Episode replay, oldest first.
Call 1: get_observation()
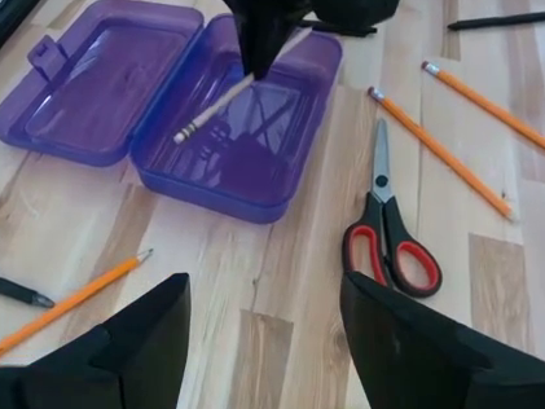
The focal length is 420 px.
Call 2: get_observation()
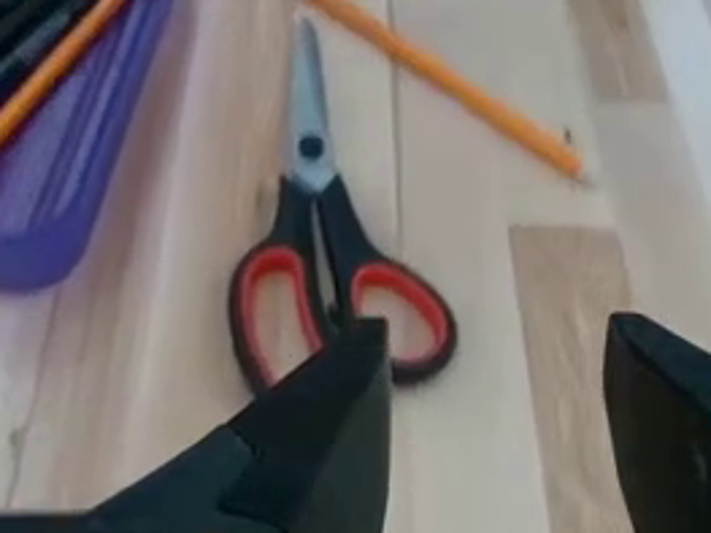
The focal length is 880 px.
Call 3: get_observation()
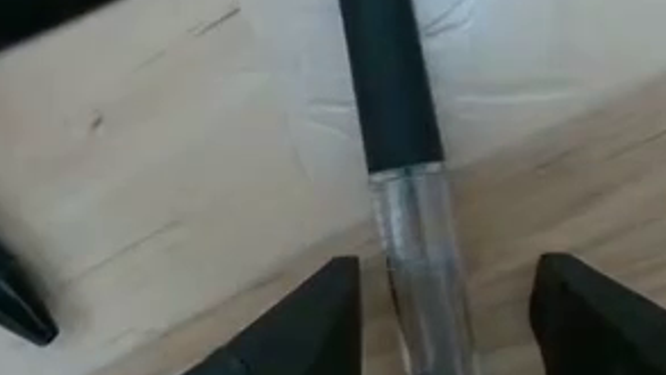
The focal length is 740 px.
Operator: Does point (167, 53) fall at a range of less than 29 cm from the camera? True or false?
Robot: True
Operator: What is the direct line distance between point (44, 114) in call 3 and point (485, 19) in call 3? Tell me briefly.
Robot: They're about 7.0 cm apart.
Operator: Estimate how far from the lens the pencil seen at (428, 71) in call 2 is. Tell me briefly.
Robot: 38.7 cm, roughly.
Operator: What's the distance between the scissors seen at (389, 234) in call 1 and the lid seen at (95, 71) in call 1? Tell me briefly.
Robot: Just about 33.0 cm.
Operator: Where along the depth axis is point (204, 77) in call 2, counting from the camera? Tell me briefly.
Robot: The camera is 37.6 cm from point (204, 77) in call 2.
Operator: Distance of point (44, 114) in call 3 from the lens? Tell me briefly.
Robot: Somewhere near 11.9 cm.
